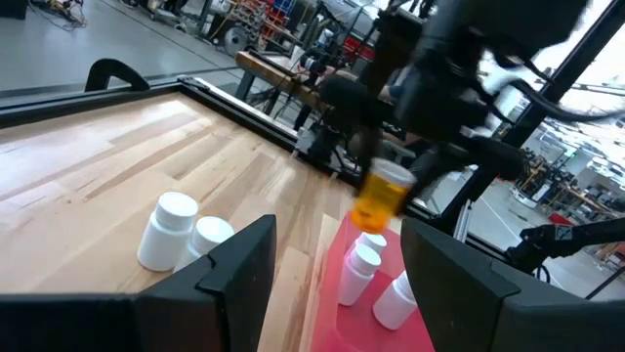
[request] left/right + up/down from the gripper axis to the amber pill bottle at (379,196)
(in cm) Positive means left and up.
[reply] (-5.0, -6.1)
